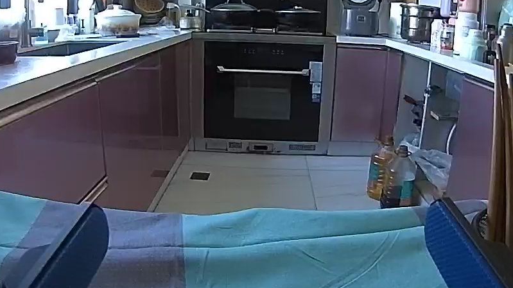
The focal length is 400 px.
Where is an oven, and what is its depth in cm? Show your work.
Position in the image: (265, 95)
Endpoints: (203, 91), (331, 95)
Size in pixels = sqrt((331 - 203)^2 + (95 - 91)^2) = 128 px
Actual size: about 82.6 cm
Depth = focal length * actual size / size in pixels = 400 * 82.6 / 128 = 258.1 cm
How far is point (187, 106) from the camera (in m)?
2.528
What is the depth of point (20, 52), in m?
1.337
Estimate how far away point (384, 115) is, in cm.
253.7
